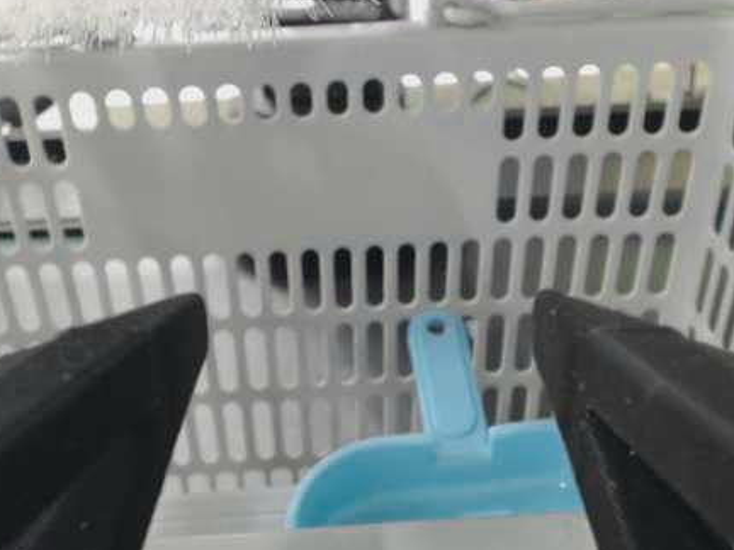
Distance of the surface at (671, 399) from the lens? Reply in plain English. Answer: The surface at (671, 399) lies at roughly 4.1 inches from the camera.
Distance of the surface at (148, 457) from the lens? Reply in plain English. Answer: The surface at (148, 457) lies at roughly 5.2 inches from the camera.
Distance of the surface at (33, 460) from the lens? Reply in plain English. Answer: The surface at (33, 460) lies at roughly 3.7 inches from the camera.
